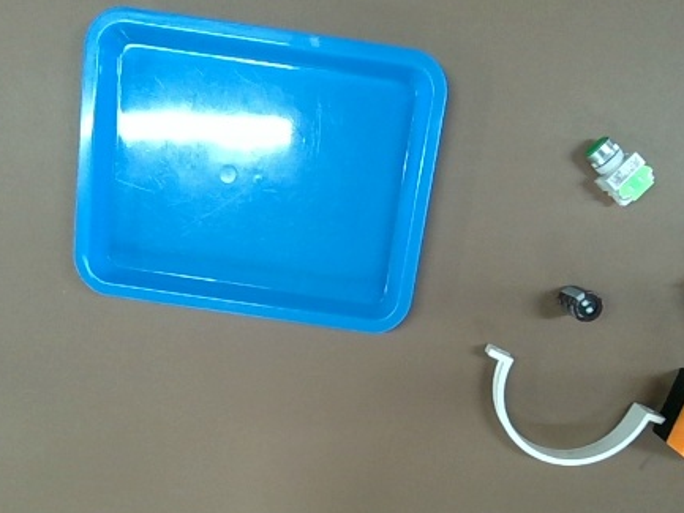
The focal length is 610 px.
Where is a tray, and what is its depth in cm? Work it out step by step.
Location: (256, 161)
Edge pixels: (79, 146), (429, 196)
Span in the image = sqrt((429 - 79)^2 + (196 - 146)^2) = 354 px
Physical span ≈ 33.4 cm
Depth = focal length * physical span / span in the image = 610 * 33.4 / 354 = 57.6 cm
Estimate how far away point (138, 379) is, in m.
0.653
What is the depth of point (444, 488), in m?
0.675
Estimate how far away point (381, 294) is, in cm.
62.4
